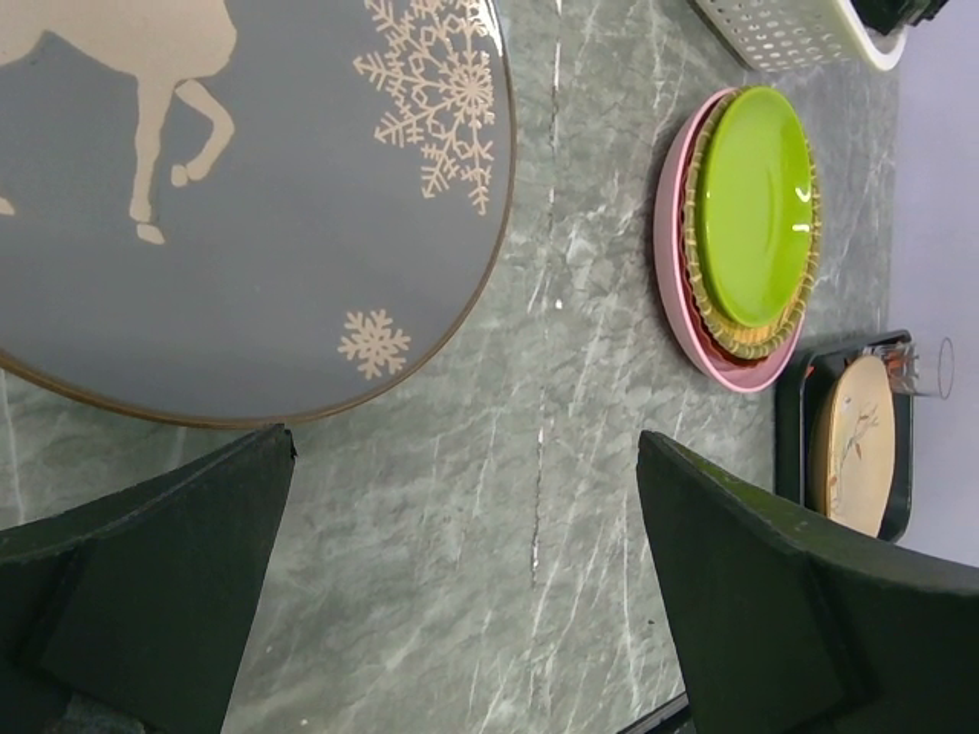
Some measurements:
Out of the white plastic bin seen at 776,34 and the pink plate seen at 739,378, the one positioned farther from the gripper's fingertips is the white plastic bin.
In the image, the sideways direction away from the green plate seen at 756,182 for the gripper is left.
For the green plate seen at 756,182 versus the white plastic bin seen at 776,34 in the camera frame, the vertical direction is down.
